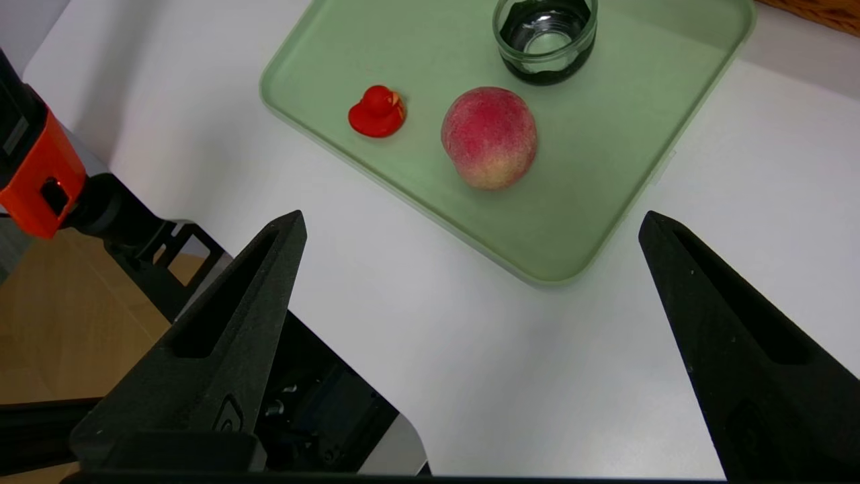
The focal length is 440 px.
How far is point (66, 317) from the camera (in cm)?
159.1
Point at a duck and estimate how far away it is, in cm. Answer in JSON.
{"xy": [377, 115], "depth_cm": 37.6}
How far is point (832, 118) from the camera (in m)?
0.298
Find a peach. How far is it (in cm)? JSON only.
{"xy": [488, 126], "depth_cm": 29.7}
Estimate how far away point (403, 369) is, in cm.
35.0
